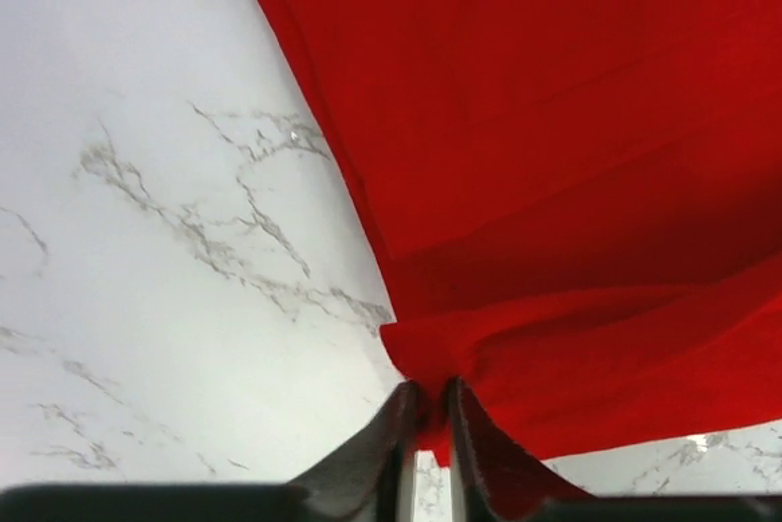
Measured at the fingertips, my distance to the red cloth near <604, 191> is 3.1 inches.
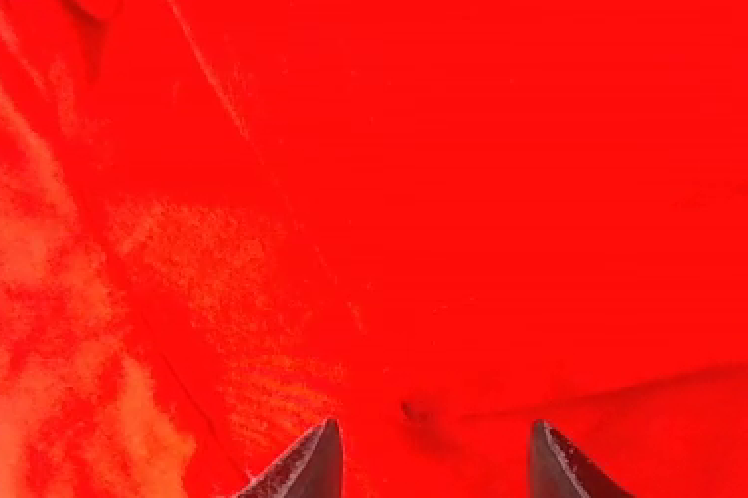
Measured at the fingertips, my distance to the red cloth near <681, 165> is 2.8 inches.
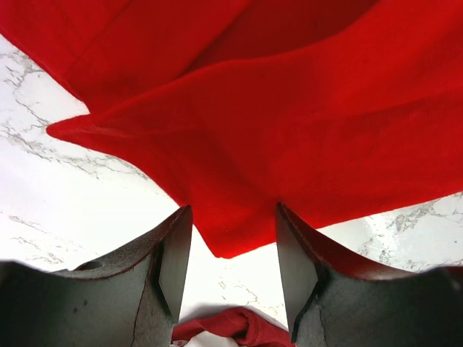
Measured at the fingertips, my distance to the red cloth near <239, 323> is 5.5 inches.
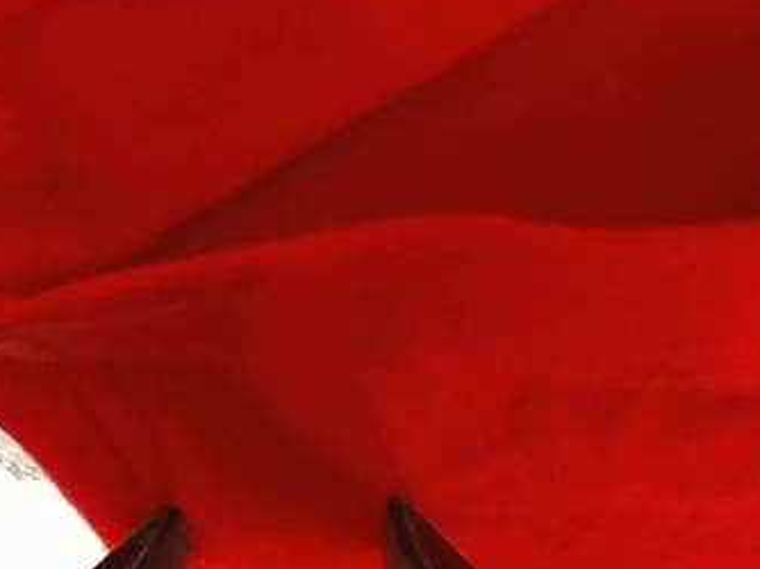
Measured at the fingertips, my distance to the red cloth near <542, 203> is 2.7 inches.
